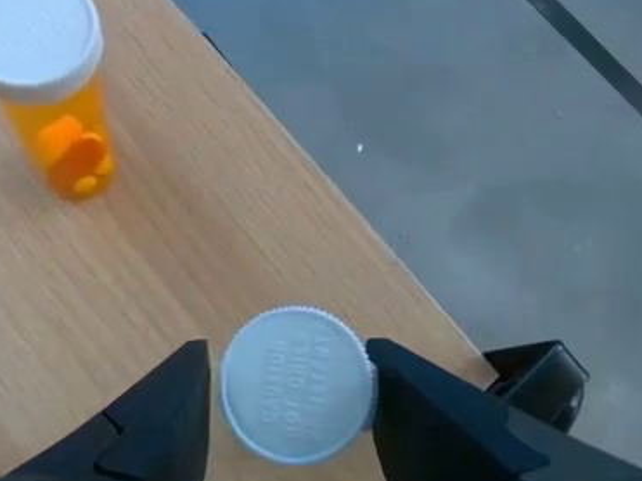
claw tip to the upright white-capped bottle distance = 1.6 centimeters
